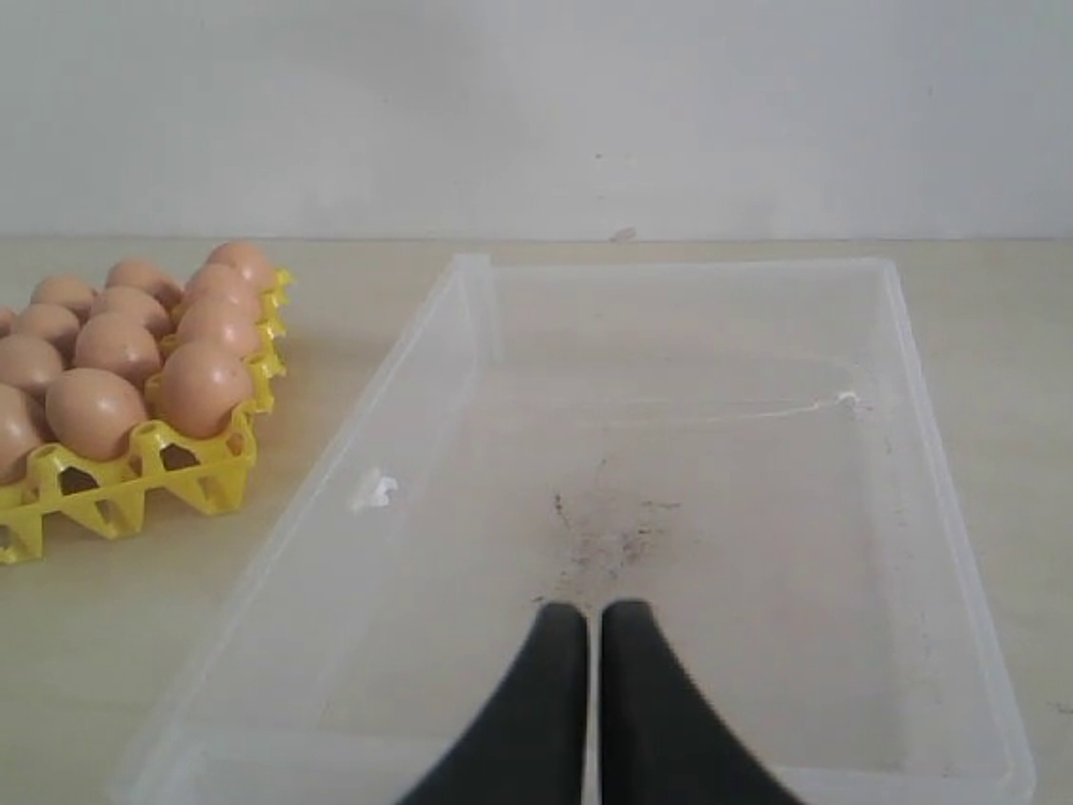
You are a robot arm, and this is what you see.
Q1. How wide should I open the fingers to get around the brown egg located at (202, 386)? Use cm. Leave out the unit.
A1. 4.6

